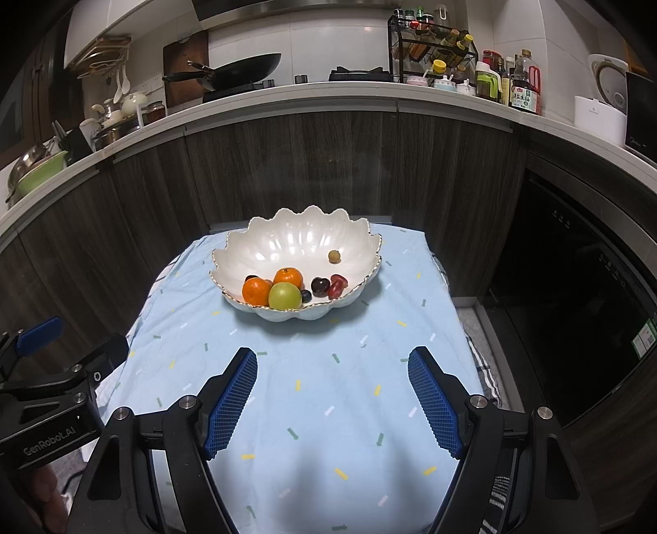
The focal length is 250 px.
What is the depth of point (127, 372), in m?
0.28
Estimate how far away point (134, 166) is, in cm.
58.6
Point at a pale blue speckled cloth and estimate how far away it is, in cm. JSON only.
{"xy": [334, 447], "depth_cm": 22.7}
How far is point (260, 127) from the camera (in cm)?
55.6
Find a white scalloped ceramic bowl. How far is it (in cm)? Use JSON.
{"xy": [299, 242], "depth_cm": 50.6}
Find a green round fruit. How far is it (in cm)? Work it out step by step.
Pixel: (283, 293)
Edges: (268, 295), (301, 295)
Size in pixels = 301 - 268 = 33 px
True size ≈ 4.6 cm
Depth = focal length * true size / size in pixels = 250 * 4.6 / 33 = 34.8 cm
